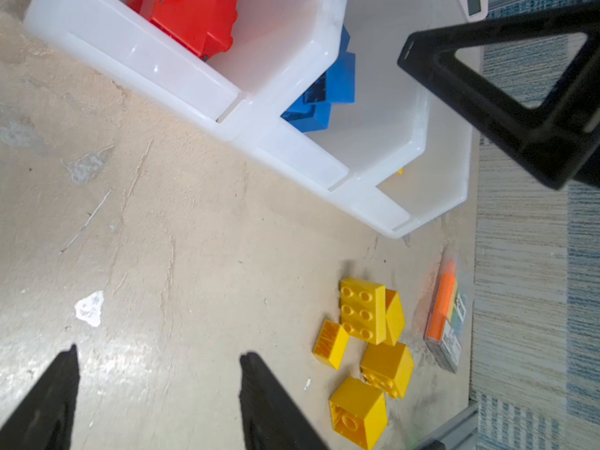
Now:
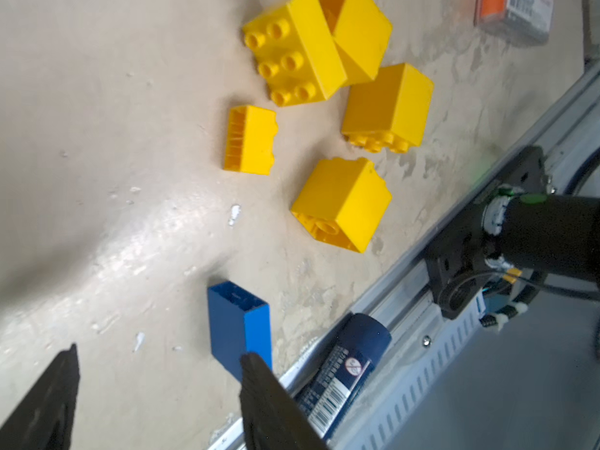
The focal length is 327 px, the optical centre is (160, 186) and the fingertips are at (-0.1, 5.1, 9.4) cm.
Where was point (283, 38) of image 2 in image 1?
[367, 302]
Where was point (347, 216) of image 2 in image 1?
[369, 420]
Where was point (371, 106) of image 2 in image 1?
[382, 359]
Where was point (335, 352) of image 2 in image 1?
out of view
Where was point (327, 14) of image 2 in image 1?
[385, 301]
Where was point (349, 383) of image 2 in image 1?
out of view
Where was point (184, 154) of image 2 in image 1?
[301, 332]
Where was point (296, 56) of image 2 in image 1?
[370, 314]
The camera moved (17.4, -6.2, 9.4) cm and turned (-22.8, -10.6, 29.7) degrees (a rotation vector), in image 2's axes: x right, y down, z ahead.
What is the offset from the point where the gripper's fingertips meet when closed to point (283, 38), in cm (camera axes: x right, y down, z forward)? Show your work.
In image 1: (367, 302)
Lens distortion: small
With the camera's turn undone = (367, 302) rotated by (22.8, 10.6, -29.7) degrees = (466, 27)
Shift in x = 466 − 283 = 183 px
Pixels from centre = 466 − 160 = 306 px
Depth = (focal length × move right − pixels from centre × move ahead) ÷ shift = (327 × 17.4 − 306 × 9.4) ÷ 183 = (5689.8 − 2876.4) ÷ 183 = 2813.4 ÷ 183 = 15.4 cm
Right of the camera ≈ 5.8 cm
Down from the camera ≈ -6.5 cm
From the fingertips = (right, down, depth) − fingertips = (5.8, -6.5, 15.4) − (-0.1, 5.1, 9.4) = (5.9, -11.6, 6.0) cm
Between the fingers? no
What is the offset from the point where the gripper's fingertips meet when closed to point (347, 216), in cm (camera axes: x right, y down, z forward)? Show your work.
In image 1: (369, 420)
Lens distortion: small
With the camera's turn undone = (369, 420) rotated by (22.8, 10.6, -29.7) degrees = (494, 142)
Shift in x = 494 − 347 = 147 px
Pixels from centre = 494 − 160 = 334 px
Depth = (focal length × move right − pixels from centre × move ahead) ÷ shift = (327 × 17.4 − 334 × 9.4) ÷ 147 = (5689.8 − 3139.6) ÷ 147 = 2550.2 ÷ 147 = 17.3 cm
Right of the camera = (x − centre x) × depth ÷ focal length = (347 − 160) × 17.3 ÷ 327 = 9.9 cm
Down from the camera = (y − centre y) × depth ÷ focal length = (216 − 186) × 17.3 ÷ 327 = 1.6 cm
From the fingertips = (right, down, depth) − fingertips = (9.9, 1.6, 17.3) − (-0.1, 5.1, 9.4) = (10.0, -3.5, 7.9) cm
Between the fingers? no
